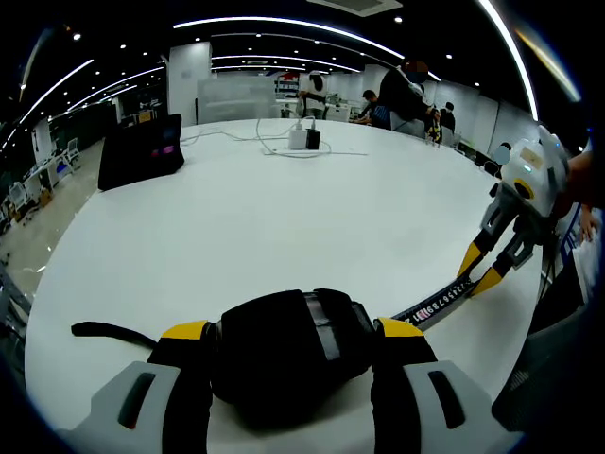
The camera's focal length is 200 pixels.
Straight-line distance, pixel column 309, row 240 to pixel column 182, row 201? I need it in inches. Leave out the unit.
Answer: 8.0
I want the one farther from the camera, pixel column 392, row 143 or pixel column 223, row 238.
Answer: pixel column 392, row 143
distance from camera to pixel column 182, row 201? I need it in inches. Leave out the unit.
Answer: 10.7
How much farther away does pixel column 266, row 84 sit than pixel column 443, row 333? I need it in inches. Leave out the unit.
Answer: 30.3
